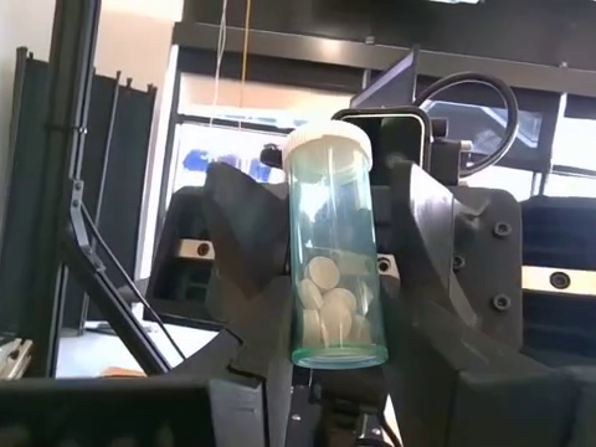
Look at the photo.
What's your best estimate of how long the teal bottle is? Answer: about 6.2 centimetres
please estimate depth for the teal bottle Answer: about 9.7 centimetres
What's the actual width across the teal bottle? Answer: about 2.1 centimetres
